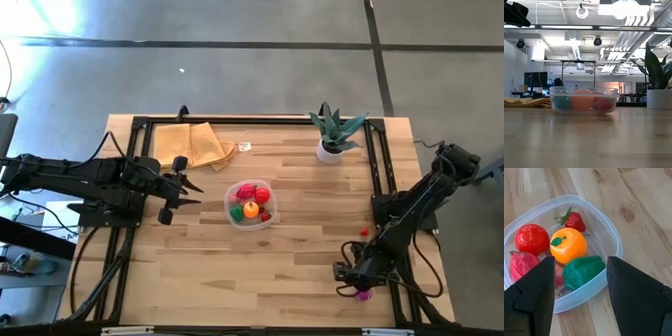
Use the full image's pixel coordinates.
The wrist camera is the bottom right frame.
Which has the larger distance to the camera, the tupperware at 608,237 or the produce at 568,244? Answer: I'd go with the tupperware.
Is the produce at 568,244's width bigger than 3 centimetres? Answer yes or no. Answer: yes
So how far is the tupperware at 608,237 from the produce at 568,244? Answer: Just about 9.1 centimetres.
